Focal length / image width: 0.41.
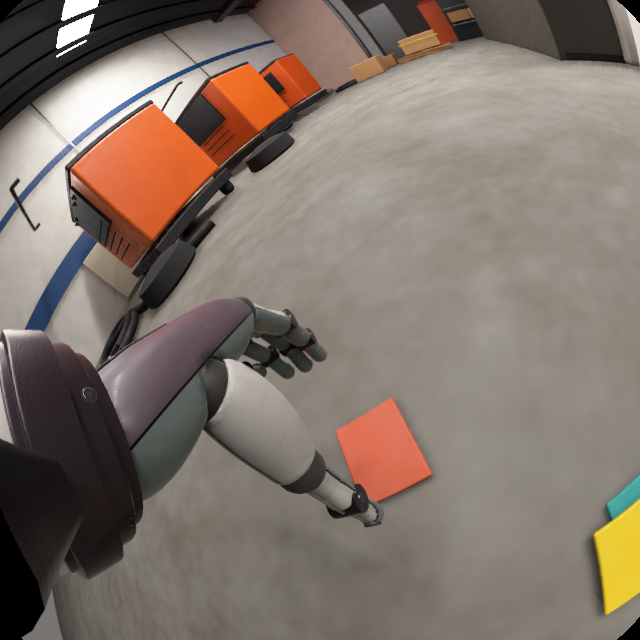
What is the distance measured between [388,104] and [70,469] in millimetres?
1605

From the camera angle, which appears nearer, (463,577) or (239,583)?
(463,577)

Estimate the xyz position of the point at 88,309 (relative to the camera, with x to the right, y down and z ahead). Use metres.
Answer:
(-2.644, -0.120, 2.186)

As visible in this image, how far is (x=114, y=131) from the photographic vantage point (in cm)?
107.8

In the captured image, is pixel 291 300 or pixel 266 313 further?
pixel 291 300

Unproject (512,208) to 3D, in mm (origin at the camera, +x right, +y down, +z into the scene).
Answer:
(297, -172, 305)

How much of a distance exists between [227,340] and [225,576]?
1.348 ft

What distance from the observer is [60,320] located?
191.4cm

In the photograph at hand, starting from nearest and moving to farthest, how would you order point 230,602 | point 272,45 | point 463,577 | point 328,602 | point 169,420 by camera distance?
1. point 169,420
2. point 463,577
3. point 328,602
4. point 230,602
5. point 272,45

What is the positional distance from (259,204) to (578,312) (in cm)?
116.4

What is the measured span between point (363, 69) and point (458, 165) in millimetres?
4020

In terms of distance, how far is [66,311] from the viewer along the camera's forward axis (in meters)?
1.97

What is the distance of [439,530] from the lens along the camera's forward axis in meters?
0.17

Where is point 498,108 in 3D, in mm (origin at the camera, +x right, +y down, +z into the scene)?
(534, -633, 473)

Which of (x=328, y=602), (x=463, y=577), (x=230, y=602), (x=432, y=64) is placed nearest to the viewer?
(x=463, y=577)

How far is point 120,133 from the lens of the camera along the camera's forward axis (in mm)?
1115

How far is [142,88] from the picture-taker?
2.13 meters

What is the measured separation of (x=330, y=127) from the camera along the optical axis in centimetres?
135.5

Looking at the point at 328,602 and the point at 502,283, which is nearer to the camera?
the point at 328,602

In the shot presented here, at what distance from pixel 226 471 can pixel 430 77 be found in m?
2.13

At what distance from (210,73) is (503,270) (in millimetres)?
5418

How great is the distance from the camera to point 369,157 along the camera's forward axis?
70.0cm

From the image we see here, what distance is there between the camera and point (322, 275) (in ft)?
1.60
